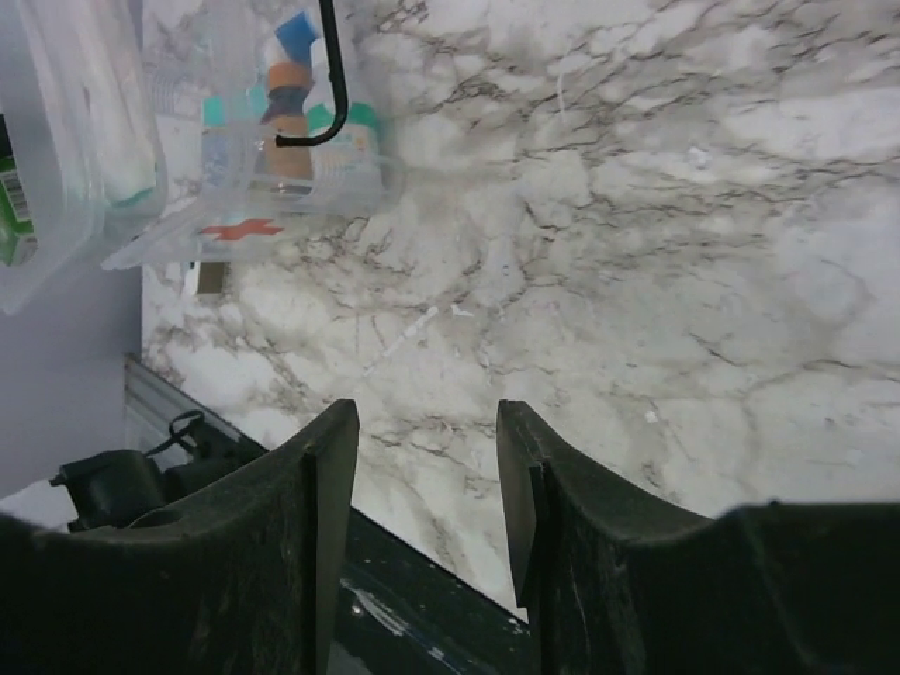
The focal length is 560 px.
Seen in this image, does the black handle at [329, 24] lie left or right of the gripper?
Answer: left
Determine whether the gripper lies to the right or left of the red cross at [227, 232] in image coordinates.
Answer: right
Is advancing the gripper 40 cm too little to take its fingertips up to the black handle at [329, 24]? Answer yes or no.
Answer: no
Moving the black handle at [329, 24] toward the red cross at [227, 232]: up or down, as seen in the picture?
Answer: down
